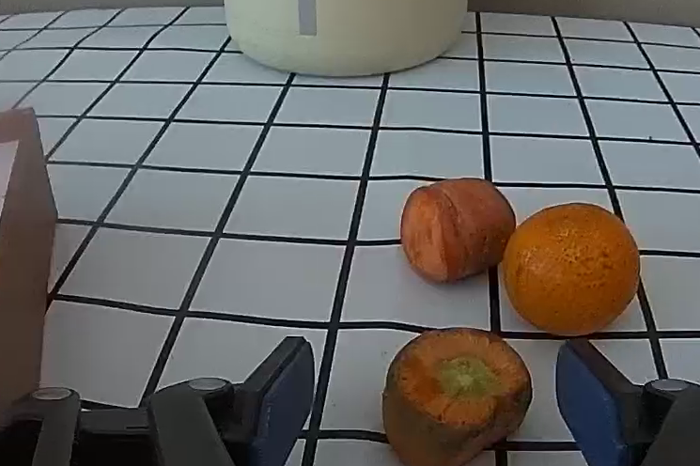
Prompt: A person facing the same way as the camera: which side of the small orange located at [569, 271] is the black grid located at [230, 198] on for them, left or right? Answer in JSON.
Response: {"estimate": "left"}

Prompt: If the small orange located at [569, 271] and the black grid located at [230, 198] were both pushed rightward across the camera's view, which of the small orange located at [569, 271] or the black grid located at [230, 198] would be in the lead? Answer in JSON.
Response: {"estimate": "the small orange"}

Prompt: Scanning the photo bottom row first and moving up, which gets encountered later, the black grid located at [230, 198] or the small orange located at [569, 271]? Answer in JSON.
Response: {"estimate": "the black grid"}

